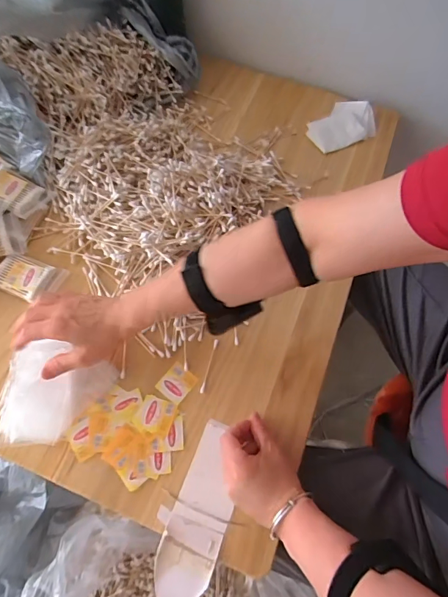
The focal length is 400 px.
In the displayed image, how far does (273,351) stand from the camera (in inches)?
20.72

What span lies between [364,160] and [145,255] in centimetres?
47.0

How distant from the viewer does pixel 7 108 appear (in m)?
0.511

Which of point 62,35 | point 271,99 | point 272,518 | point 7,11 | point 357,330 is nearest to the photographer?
point 272,518

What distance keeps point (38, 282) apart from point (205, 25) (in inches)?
18.99

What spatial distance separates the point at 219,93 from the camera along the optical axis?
2.135 feet

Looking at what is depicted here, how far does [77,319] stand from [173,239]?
0.168 meters

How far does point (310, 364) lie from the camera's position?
0.524 metres

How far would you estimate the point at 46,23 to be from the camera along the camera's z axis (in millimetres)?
535

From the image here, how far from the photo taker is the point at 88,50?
0.583m

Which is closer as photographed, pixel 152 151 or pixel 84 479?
pixel 84 479

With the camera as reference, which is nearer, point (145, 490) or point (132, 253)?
point (145, 490)

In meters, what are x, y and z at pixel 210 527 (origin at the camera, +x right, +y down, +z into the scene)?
(-0.013, 0.246, 0.452)

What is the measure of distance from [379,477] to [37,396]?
0.403 metres

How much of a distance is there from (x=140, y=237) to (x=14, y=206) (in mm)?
185

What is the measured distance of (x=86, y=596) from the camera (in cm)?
70.9

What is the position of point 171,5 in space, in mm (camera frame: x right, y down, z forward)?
(-79, -439, 561)

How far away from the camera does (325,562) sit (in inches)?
14.25

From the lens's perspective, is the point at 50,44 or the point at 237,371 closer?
the point at 237,371

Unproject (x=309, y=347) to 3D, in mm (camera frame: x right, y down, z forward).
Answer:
(114, 63, 528)

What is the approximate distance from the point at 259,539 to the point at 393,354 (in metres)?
0.280

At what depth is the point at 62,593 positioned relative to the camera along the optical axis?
0.632m

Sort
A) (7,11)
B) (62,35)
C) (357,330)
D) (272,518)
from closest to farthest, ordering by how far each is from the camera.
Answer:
(272,518) < (7,11) < (62,35) < (357,330)
